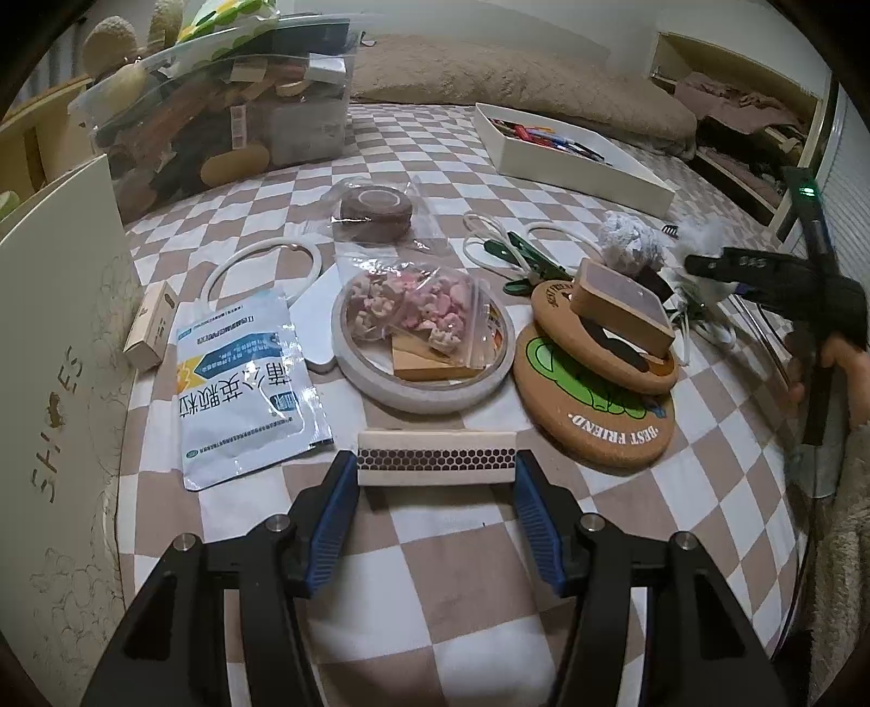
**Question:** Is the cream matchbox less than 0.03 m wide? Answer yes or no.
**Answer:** yes

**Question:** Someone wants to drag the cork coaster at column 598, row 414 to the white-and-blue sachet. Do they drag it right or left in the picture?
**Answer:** left

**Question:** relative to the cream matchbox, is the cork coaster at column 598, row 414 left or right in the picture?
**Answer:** right

